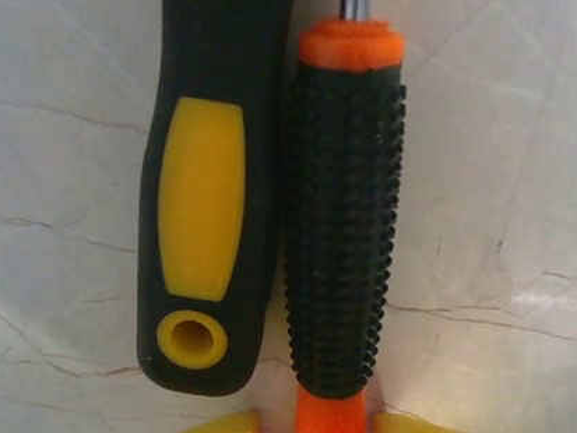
**Question:** farther from camera: pixel x=431, y=407 or the black knurled driver @ x=342, y=247?
**Answer:** pixel x=431, y=407

**Question:** Distance between the yellow-and-black handle @ x=203, y=178 and the black knurled driver @ x=342, y=247 please
Give it in inches.
**Answer:** 0.7 in

**Question:** How much more depth does pixel x=56, y=401 have than pixel x=569, y=63? Give it in inches.
**Answer:** 1.2 in

